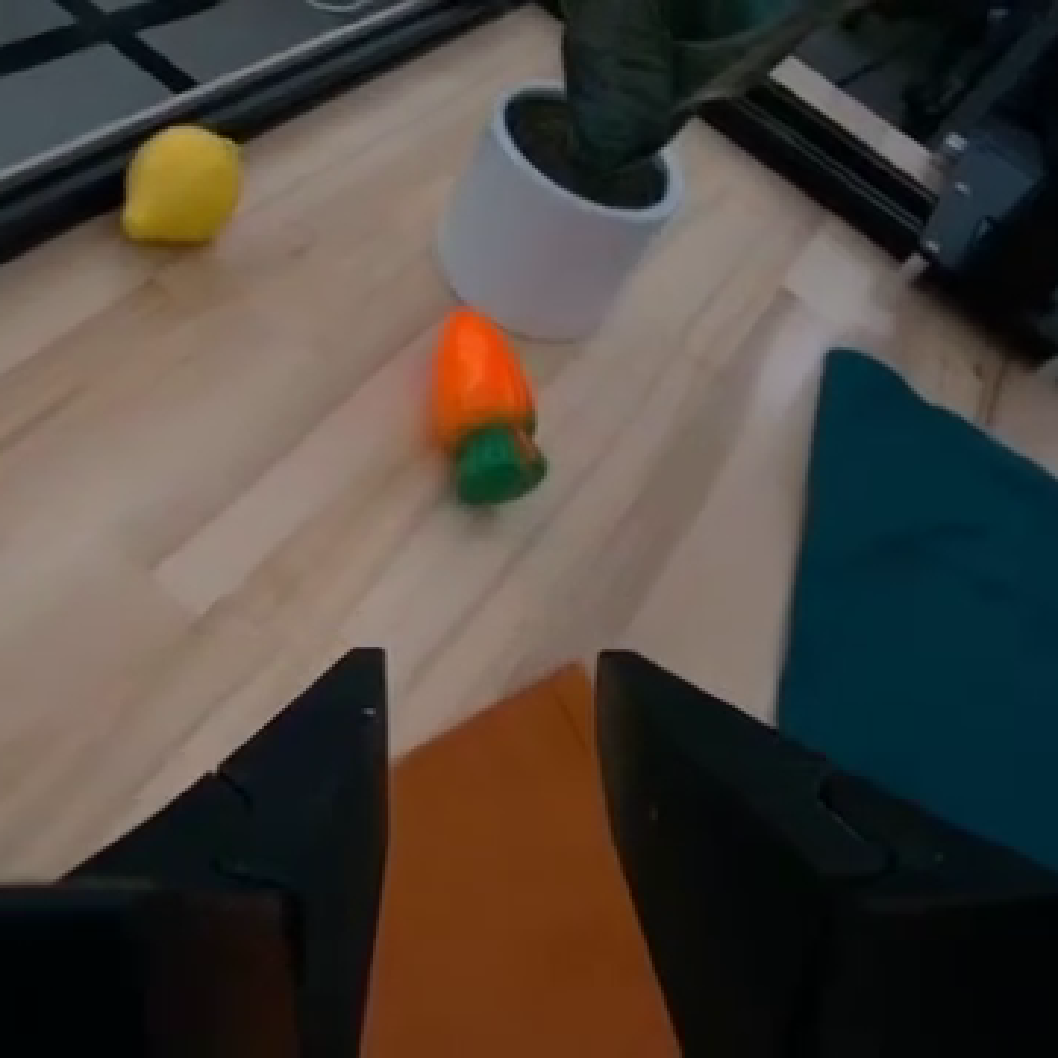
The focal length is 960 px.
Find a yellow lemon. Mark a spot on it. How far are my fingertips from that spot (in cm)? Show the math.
Where the fingertips would meet: at (497, 705), depth ≈ 11.0 cm
Yellow lemon: at (183, 171), depth ≈ 38.1 cm
Forward = object depth − fingertip depth = 38.1 − 11.0 = 27.1 cm
Right of the fingertips ≈ -10.0 cm
Down from the fingertips ≈ -16.6 cm
Distance = √(forward² + right² + down²) = √(27.1² + (-10.0)² + (-16.6)²) = 33.3 cm
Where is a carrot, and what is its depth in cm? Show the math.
Location: (477, 383)
Edges: (432, 414), (530, 395)
Apparent span = √((530 − 432)² + (414 − 395)²) = 100 px
Real span ≈ 3.9 cm
Distance = focal length × real span ÷ apparent span = 960 × 3.9 ÷ 100 = 37.4 cm
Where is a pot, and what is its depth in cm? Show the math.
Location: (536, 248)
Edges: (468, 169), (632, 266)
Apparent span = √((632 − 468)² + (266 − 169)²) = 191 px
Real span ≈ 8.5 cm
Distance = focal length × real span ÷ apparent span = 960 × 8.5 ÷ 191 = 42.7 cm
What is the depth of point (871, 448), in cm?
48.6
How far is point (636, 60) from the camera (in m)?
0.35
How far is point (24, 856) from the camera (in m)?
0.26
